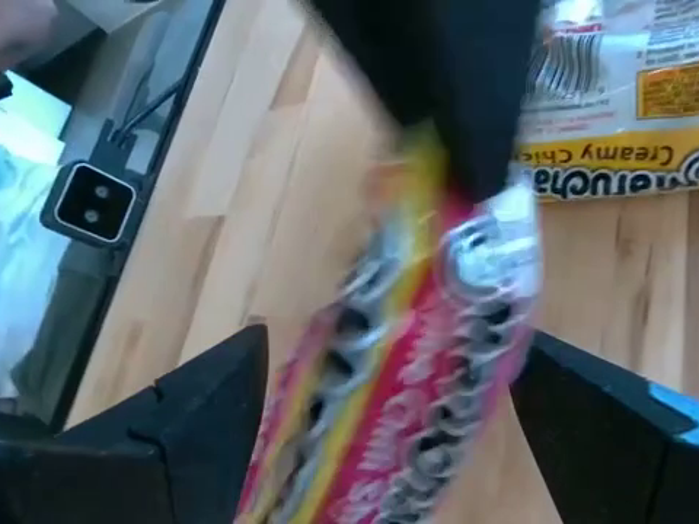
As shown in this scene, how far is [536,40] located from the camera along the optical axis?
76mm

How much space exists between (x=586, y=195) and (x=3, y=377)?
2.423 feet

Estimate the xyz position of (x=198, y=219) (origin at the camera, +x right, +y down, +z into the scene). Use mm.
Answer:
(-93, -27, 291)

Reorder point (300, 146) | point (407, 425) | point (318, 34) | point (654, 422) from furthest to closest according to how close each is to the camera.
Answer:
point (318, 34)
point (300, 146)
point (407, 425)
point (654, 422)

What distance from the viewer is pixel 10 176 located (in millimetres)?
618

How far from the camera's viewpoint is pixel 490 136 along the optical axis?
76 mm

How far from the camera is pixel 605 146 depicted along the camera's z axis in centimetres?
13.6

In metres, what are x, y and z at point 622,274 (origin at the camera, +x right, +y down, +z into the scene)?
(0.084, 0.004, 0.146)

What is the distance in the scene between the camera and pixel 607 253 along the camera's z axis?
15.1 cm

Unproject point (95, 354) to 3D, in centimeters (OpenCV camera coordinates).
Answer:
(-16.5, 6.0, 30.4)

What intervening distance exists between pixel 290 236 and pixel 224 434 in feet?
0.543

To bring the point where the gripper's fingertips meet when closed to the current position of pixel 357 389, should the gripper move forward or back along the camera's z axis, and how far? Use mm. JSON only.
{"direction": "back", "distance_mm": 23}

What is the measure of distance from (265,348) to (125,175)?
27.4cm

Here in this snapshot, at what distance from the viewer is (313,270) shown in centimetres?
22.1

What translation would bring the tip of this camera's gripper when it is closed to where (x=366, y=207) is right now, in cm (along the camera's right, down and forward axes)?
(-0.1, -4.3, 10.7)

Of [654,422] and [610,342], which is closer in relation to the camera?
[654,422]

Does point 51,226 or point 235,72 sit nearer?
point 51,226

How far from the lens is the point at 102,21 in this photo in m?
3.144

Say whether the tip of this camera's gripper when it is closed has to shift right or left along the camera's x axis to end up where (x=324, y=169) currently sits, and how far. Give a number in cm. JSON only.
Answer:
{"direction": "left", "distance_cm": 2.2}

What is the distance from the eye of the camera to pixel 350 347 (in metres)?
0.083

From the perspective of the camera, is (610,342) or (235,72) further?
(235,72)

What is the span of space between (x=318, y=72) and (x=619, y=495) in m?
0.259

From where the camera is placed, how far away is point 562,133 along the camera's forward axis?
0.466ft

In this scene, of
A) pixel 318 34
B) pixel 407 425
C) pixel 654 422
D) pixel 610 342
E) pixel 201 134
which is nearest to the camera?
pixel 654 422

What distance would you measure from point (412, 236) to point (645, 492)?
1.90 inches

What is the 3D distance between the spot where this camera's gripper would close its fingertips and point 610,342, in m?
0.076

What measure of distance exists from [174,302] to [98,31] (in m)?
3.706
